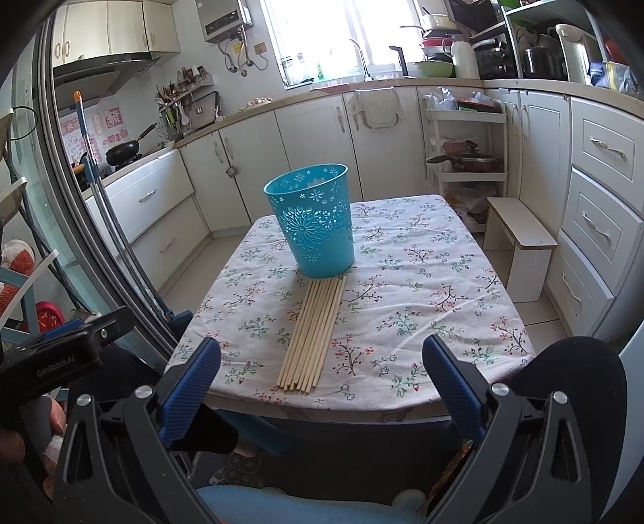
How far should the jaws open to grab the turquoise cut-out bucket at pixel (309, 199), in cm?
11 centimeters
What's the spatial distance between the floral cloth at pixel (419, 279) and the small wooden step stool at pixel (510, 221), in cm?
65 centimeters
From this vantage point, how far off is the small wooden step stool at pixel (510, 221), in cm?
68 centimeters
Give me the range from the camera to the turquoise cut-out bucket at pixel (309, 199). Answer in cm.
31 centimeters
